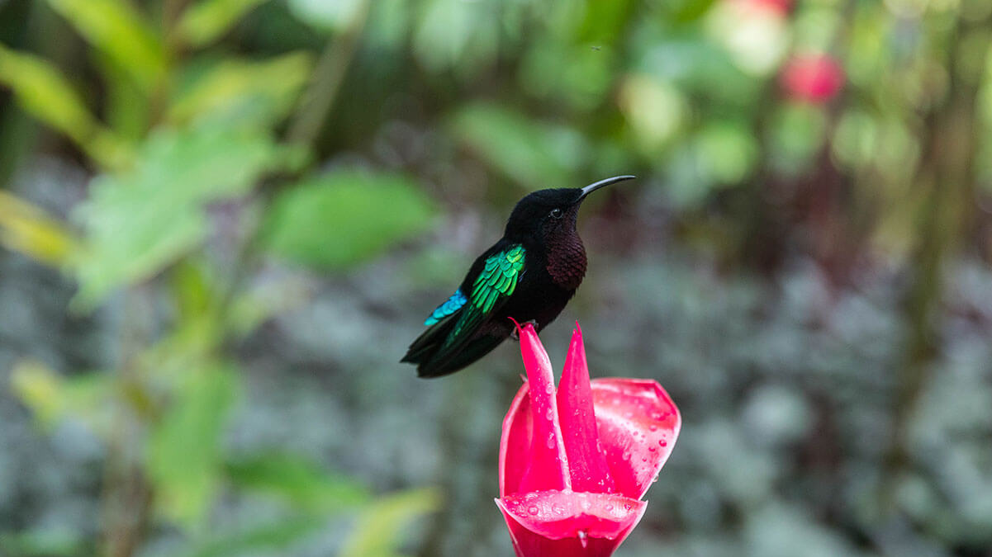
I'd like the distance from the camera to the flower petal seen at <539, 422>. Report lengths in centimeters.
44.5 centimeters.
depth from camera for the black hummingbird seen at <510, 282>
Report lengths in centimeters.
44.6 centimeters.
From this vantage point, how far off is the spot at pixel <506, 287> (centimeters)?
44.5 centimeters.
the depth at the spot at pixel <530, 254> (centimeters)?
44.7 centimeters.
How far does the spot at pixel <557, 256> lie from the point of view of this shot (centimeters)?
43.8 centimeters.
does the spot at pixel <455, 325> sit further than 100 centimeters away from the lens
Answer yes or no.
No.
